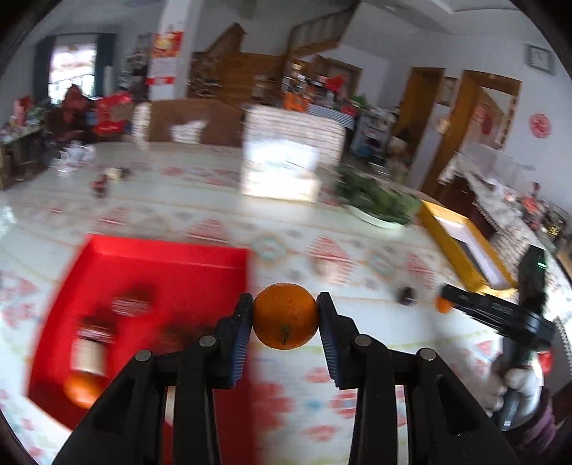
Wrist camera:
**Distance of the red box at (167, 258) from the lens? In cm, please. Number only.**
24.3

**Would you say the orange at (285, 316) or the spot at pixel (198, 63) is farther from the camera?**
spot at pixel (198, 63)

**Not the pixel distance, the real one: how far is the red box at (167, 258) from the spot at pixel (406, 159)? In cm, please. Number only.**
358.3

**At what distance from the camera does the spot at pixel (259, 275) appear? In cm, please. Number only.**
27.1

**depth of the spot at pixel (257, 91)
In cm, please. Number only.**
280.9

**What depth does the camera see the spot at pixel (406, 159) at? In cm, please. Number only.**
289.5

